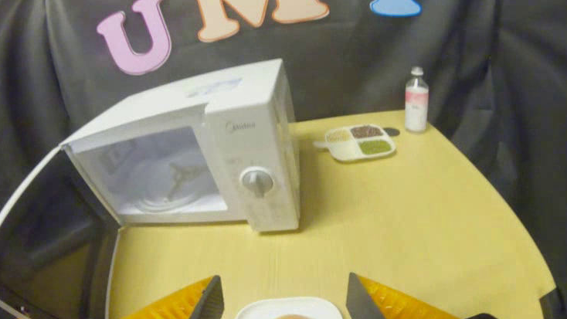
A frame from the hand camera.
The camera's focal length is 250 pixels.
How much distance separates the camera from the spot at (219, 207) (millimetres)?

Maybe 419 millimetres.

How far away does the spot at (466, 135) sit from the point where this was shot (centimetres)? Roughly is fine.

Around 73 centimetres.

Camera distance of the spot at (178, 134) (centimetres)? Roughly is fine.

About 60 centimetres from the camera.

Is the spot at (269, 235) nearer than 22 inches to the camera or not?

Yes

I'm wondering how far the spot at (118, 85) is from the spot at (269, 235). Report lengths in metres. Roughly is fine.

Around 0.74 metres, point to point.

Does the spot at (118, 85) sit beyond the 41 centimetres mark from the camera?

Yes

